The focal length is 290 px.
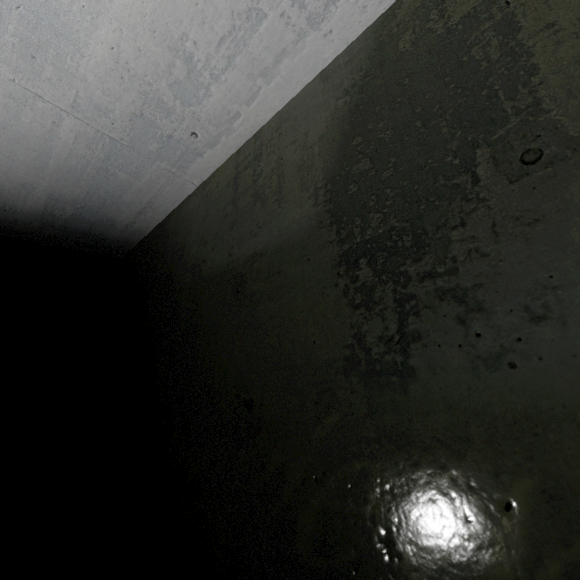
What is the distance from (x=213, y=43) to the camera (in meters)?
1.23

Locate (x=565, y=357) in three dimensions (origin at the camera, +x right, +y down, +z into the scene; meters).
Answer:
(0.50, 0.12, 0.53)

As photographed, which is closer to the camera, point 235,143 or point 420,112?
point 420,112

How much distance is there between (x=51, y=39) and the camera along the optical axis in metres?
1.21

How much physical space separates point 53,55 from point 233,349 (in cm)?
149

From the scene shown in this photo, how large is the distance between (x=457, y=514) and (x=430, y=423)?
16cm

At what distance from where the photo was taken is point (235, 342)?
1.22 meters

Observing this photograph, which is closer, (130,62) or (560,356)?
(560,356)

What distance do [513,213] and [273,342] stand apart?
785 millimetres

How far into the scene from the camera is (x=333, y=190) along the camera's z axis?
1058mm

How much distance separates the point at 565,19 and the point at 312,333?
39.5 inches

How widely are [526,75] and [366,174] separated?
0.44 metres

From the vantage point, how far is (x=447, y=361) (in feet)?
2.16

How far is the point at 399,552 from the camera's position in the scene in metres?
0.62

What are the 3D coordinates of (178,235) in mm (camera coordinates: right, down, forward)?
(-765, -375, 1983)

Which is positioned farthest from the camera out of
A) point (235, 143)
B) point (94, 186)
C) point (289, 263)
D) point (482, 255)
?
point (94, 186)

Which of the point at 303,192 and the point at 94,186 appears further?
the point at 94,186

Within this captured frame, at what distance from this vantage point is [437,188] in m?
0.79

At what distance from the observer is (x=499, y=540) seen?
52 cm

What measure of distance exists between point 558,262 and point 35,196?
281 cm

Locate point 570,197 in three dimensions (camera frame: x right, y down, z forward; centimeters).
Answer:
(57, -19, 59)

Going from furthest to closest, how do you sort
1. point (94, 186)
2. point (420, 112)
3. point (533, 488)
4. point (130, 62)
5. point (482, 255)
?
point (94, 186) → point (130, 62) → point (420, 112) → point (482, 255) → point (533, 488)

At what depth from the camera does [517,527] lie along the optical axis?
51 centimetres
